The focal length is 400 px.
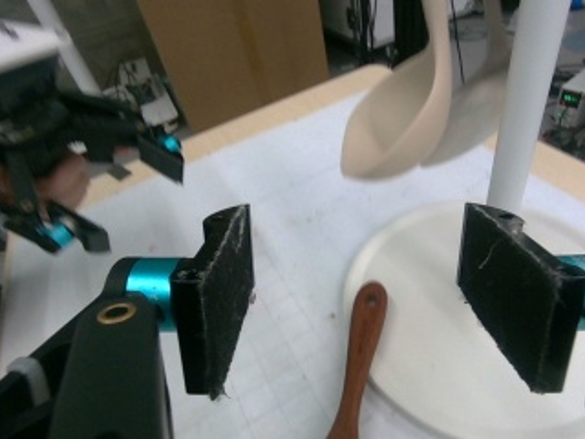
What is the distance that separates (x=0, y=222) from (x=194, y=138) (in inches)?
14.90

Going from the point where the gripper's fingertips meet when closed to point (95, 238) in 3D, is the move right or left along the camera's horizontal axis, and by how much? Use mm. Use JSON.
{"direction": "left", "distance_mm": 132}

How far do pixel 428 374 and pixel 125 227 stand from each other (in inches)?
13.77

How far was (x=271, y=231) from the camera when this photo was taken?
395mm

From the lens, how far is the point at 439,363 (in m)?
0.25

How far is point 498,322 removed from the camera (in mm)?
85

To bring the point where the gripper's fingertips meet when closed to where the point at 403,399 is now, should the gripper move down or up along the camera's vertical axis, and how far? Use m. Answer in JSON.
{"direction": "down", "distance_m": 0.106}

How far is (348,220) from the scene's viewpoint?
38.3cm

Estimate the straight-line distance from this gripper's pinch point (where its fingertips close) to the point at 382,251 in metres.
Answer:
0.23

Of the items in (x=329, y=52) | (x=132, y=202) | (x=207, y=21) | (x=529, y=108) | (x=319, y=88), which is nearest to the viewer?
(x=529, y=108)

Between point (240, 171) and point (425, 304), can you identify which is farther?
point (240, 171)

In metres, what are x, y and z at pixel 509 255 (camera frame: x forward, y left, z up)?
(0.080, -0.045, -0.007)

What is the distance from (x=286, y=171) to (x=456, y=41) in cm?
215.8

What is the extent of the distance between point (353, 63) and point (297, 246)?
2011mm

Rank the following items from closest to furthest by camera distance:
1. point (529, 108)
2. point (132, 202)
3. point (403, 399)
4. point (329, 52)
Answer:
point (529, 108)
point (403, 399)
point (132, 202)
point (329, 52)

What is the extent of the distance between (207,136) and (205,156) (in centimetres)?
8.2

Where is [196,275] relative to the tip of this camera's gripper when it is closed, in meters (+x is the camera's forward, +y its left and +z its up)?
(-0.041, 0.032, -0.003)

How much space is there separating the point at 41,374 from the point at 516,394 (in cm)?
25.2

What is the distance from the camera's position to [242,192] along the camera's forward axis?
452 millimetres

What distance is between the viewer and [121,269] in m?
0.08

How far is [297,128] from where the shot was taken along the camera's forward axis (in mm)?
530

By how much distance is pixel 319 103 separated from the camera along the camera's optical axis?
0.59 metres

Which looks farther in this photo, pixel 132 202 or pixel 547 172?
pixel 132 202

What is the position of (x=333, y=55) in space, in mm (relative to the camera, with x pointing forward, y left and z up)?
(2280, -240, 946)

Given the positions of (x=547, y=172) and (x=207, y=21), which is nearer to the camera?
(x=547, y=172)

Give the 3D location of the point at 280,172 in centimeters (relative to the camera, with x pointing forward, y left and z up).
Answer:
(46.3, 1.3, 5.4)

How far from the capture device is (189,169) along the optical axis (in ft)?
1.68
